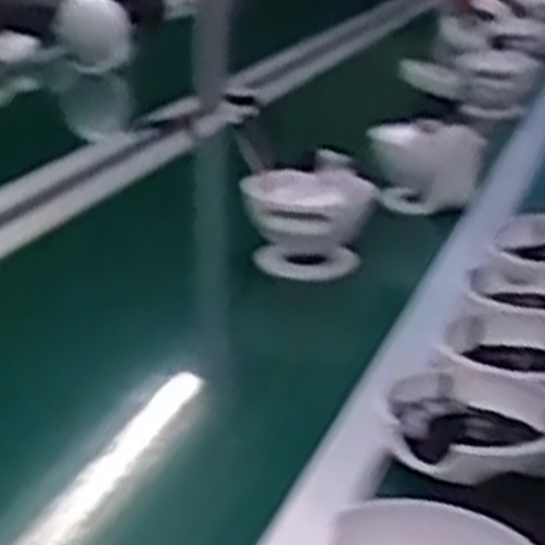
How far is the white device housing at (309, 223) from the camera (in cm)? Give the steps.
Edges: (240, 192), (377, 192)
Real size ~ 12.7 cm
Apparent size = 377 - 240 = 137 px
Focal length ~ 1160 px
Distance = focal length * real size / apparent size = 1160 * 12.7 / 137 = 107.5 cm
